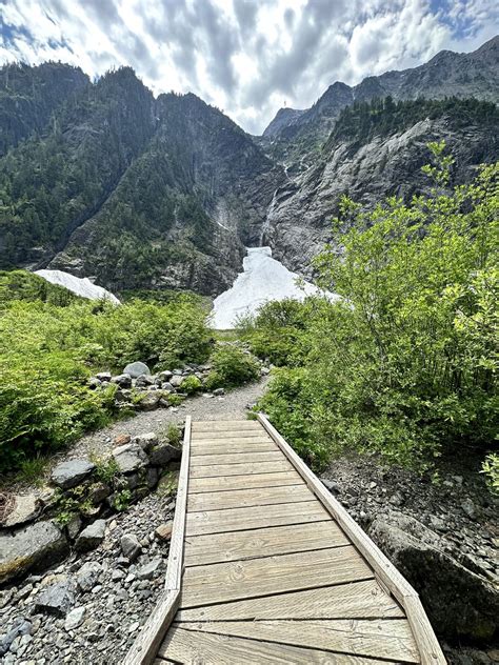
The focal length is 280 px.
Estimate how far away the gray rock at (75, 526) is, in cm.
357.8
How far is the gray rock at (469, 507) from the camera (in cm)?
394.9
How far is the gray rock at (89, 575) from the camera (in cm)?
305.8
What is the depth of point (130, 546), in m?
3.293
